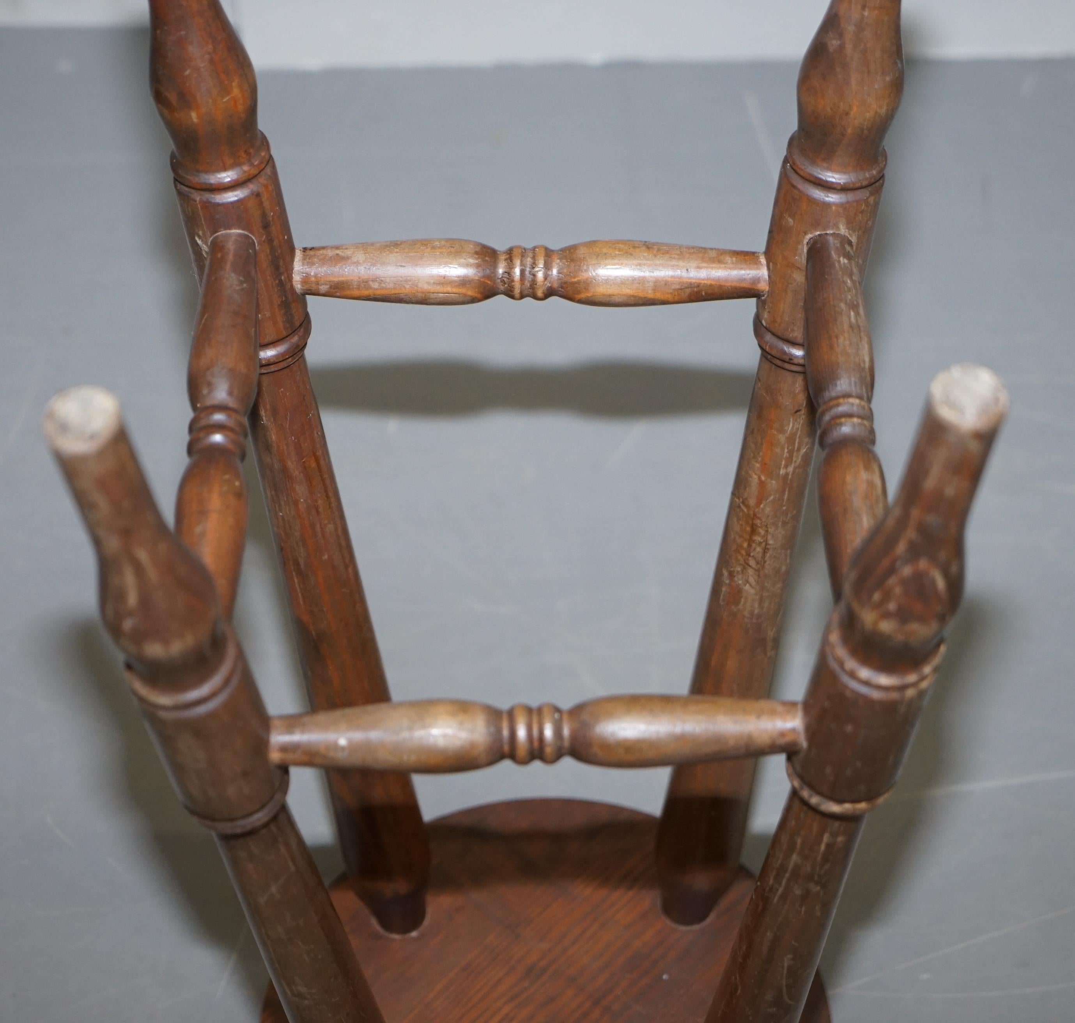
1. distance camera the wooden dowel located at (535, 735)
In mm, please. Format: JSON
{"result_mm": 876}
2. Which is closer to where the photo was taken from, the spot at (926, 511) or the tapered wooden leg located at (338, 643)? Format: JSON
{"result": "spot at (926, 511)"}
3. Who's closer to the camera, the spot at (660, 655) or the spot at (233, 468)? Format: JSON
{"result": "spot at (233, 468)"}
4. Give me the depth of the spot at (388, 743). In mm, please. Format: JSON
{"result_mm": 862}
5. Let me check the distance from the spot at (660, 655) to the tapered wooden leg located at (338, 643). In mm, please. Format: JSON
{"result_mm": 393}
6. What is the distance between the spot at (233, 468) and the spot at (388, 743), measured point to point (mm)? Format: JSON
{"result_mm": 131}
